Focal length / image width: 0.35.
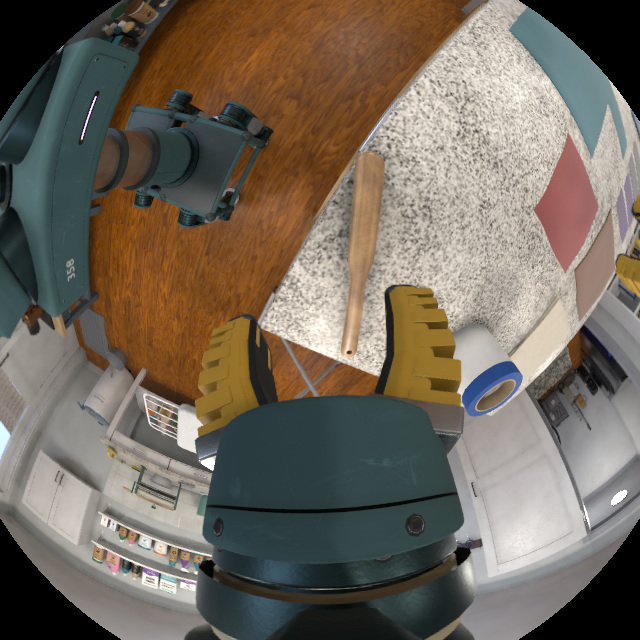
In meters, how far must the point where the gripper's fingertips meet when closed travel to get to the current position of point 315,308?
0.207

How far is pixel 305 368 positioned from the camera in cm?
166.8

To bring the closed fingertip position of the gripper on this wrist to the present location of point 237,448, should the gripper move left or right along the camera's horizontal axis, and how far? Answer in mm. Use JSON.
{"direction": "left", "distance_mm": 19}

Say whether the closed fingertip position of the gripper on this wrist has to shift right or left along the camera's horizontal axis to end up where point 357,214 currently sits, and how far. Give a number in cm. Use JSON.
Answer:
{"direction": "right", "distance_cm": 3.7}

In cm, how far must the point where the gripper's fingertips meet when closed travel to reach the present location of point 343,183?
19.8

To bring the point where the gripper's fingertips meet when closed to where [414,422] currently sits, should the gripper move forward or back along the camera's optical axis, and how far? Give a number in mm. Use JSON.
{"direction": "back", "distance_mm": 75}

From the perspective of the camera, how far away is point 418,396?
0.187 ft

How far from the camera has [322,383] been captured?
1.774 meters

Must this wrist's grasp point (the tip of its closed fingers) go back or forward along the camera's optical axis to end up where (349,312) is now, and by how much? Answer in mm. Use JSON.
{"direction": "forward", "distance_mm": 166}

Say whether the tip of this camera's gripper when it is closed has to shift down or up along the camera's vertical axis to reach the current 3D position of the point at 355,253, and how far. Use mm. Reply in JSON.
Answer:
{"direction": "up", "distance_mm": 80}

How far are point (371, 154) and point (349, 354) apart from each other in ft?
0.844

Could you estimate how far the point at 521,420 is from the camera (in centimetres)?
143.2

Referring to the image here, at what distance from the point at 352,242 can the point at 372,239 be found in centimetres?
2.2

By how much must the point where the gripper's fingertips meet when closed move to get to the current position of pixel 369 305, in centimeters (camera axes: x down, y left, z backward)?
(-2.8, -7.0, -20.4)

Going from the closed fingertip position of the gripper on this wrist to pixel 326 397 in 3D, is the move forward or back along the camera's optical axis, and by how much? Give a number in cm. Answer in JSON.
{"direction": "back", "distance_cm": 7.3}

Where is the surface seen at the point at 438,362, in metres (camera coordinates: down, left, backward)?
(0.014, -0.038, -0.065)

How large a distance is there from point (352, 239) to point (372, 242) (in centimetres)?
2.2

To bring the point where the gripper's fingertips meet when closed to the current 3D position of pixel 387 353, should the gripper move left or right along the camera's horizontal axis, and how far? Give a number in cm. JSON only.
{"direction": "right", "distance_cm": 2.2}

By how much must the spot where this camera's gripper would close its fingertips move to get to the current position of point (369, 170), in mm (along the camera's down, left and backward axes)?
(-155, -47, -70)

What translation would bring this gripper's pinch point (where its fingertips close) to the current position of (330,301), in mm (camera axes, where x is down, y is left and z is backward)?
(-33, -13, -200)
